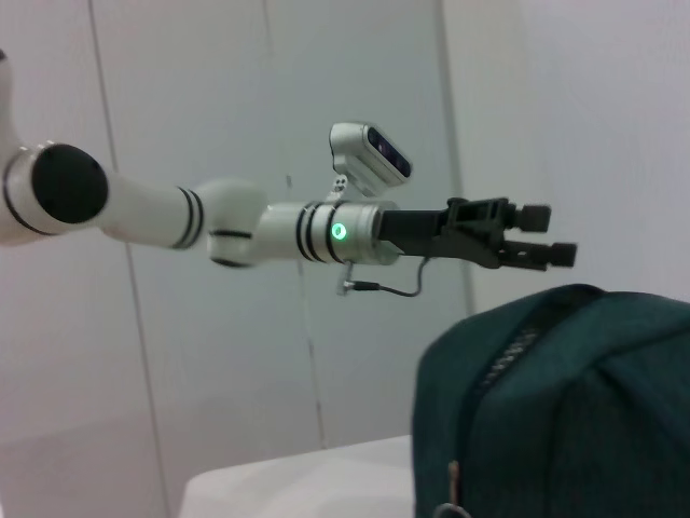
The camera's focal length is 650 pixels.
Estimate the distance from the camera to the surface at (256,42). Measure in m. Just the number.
1.42

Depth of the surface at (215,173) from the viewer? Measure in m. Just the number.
1.45

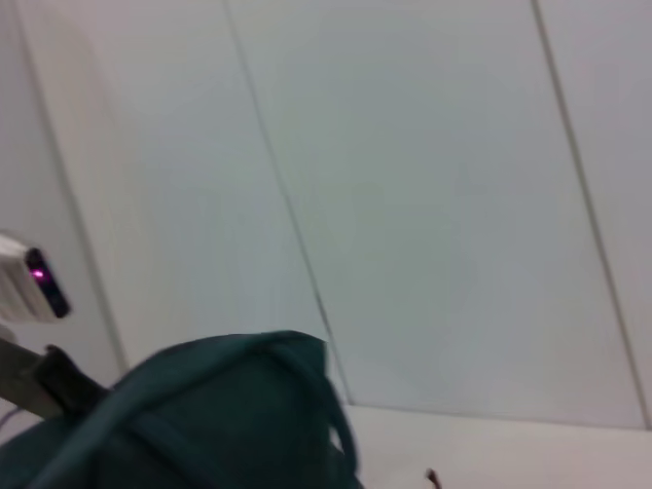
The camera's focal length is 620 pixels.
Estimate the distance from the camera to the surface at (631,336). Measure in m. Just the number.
0.49

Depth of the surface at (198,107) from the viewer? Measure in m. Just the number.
0.84

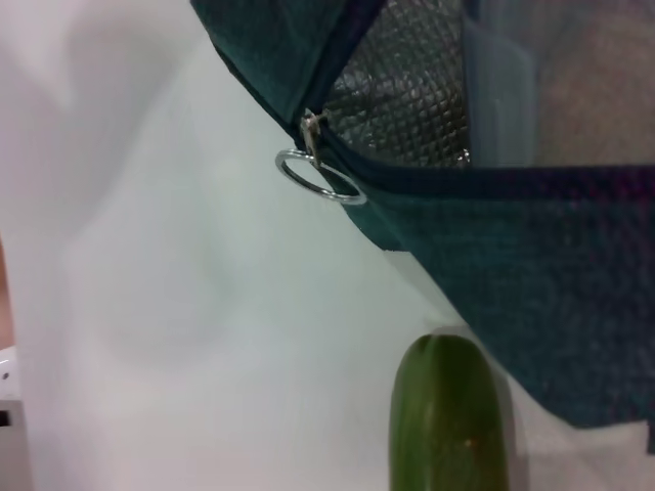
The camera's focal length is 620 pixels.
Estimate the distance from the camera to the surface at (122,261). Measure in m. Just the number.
0.30

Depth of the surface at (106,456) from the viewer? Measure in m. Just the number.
0.29

